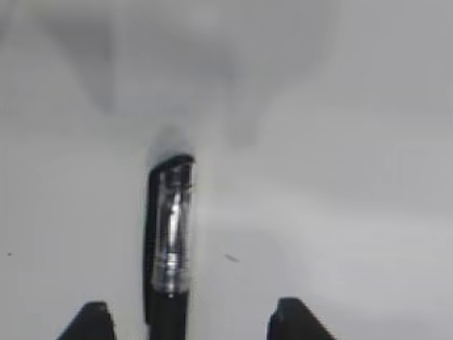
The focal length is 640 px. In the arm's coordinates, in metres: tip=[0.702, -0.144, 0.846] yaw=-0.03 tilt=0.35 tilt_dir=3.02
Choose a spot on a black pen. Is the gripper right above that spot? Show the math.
Black pen: at (170, 181)
Going straight down, the gripper lands at: (250, 208)
Error right in the image ≈ -0.019 m
Error up in the image ≈ 0.007 m
Image right, in the arm's axes = (cos(yaw), sin(yaw)) = (cos(-0.03), sin(-0.03)) = (1.000, -0.030)
Image up, in the arm's axes = (-sin(yaw), cos(yaw)) = (0.030, 1.000)
Move = error right · image right + error up · image up = -0.019 · (1.000, -0.030) + 0.007 · (0.030, 1.000) = (-0.019, 0.008) m
New position = tip + move = (0.702, -0.144) + (-0.019, 0.008) = (0.683, -0.136) m
Distance to move = √((-0.019)² + 0.008²) = 0.021 m
Lined up (within 0.02 m)? 0.021 ≥ 0.02, so no
